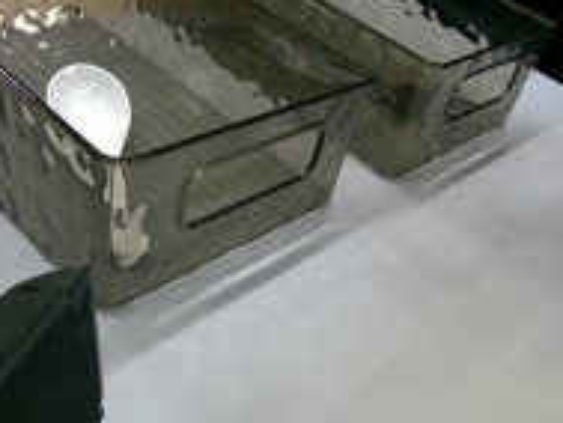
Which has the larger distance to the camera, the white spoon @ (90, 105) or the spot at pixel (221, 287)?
the white spoon @ (90, 105)
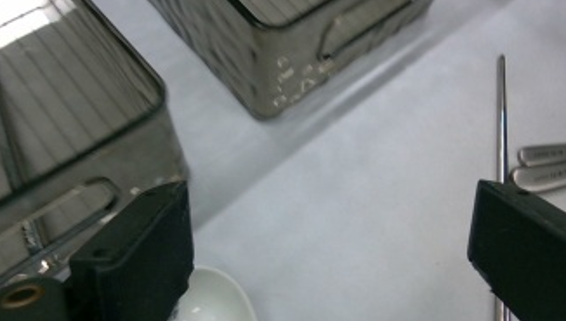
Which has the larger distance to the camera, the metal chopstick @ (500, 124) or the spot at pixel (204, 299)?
the metal chopstick @ (500, 124)
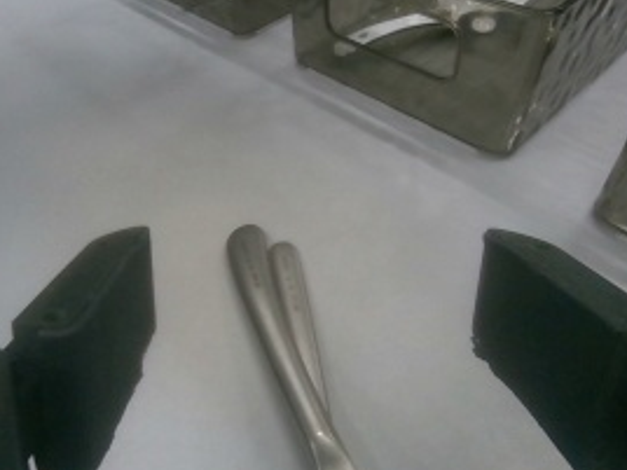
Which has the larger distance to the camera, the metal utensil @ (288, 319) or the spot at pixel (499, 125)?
the spot at pixel (499, 125)
